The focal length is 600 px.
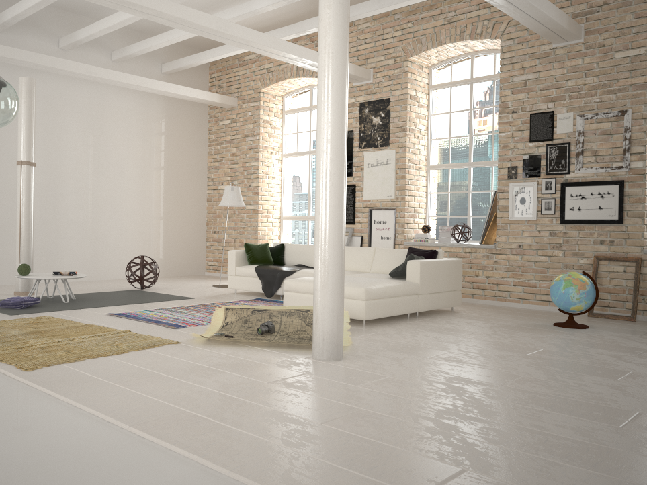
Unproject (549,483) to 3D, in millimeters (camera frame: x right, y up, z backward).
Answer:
(900, -971, -2587)

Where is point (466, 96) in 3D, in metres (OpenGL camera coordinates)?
(2.22, 2.31, -9.83)

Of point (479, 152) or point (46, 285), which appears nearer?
point (46, 285)

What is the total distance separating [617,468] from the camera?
281 centimetres

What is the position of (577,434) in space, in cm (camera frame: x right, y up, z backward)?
(126, -97, -324)

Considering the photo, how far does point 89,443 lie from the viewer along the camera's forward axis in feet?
8.88

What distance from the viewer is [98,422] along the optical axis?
3.01 metres

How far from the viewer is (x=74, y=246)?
33.5 ft

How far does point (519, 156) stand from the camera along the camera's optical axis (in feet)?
28.3

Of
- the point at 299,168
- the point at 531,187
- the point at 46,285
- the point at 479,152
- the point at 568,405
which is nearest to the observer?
the point at 568,405

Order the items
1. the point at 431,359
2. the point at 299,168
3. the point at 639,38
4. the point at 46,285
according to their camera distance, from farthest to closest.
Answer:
the point at 299,168 > the point at 639,38 > the point at 46,285 > the point at 431,359

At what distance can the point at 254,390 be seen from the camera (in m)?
3.71

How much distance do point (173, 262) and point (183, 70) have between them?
156 inches

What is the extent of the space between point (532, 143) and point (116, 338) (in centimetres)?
611

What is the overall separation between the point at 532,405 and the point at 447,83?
283 inches

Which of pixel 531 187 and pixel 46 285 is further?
pixel 531 187

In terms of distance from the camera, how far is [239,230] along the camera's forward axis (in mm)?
12003

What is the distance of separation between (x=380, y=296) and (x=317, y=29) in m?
4.78

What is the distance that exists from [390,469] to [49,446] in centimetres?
154

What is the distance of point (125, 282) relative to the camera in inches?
409

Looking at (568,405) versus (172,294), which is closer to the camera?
(568,405)

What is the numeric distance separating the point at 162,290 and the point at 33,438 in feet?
21.8

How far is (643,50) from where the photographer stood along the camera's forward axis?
7.73 metres
